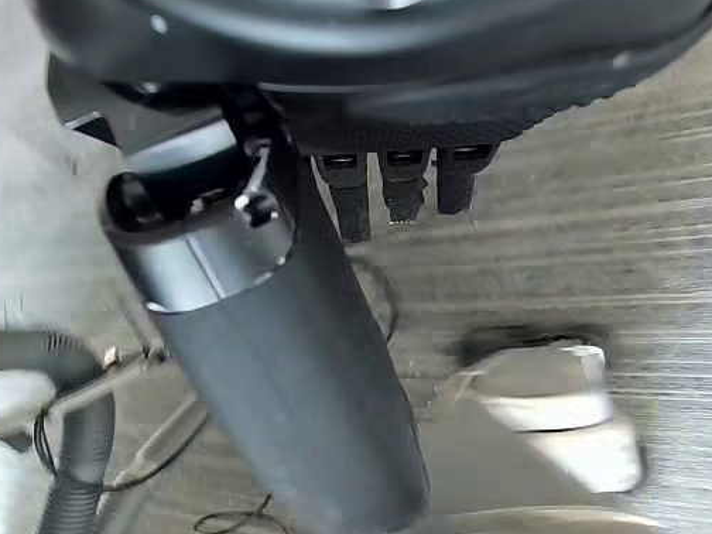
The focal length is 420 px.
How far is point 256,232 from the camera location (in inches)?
2.64

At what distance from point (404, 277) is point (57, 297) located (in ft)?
2.636

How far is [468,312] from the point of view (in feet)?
2.056

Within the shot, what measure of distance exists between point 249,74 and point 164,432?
18.68 inches

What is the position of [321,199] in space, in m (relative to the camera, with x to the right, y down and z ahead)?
(-0.007, -0.013, 0.080)

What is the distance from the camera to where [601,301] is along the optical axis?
0.569 meters

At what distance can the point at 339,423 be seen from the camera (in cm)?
8.7

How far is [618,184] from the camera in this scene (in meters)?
0.555

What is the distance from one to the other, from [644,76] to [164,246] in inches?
2.98

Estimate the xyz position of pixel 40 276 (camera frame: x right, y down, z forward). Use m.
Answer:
(-0.732, 0.021, 0.966)

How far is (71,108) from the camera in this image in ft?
0.216

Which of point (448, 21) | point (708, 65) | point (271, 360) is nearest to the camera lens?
point (448, 21)

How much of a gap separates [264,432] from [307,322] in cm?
2.5

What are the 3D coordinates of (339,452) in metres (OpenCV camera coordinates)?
(-0.003, 0.038, 0.089)

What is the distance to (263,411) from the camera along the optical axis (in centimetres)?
8.2

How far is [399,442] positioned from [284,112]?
73 mm

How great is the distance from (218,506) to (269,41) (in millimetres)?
930

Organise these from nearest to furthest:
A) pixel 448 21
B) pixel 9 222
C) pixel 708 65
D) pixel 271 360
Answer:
pixel 448 21 < pixel 271 360 < pixel 708 65 < pixel 9 222

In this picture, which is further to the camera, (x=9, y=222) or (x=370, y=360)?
(x=9, y=222)

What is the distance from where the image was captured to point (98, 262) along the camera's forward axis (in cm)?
89.7

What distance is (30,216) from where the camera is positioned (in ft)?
3.219

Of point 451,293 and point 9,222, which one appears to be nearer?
point 451,293

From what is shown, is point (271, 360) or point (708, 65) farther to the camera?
point (708, 65)
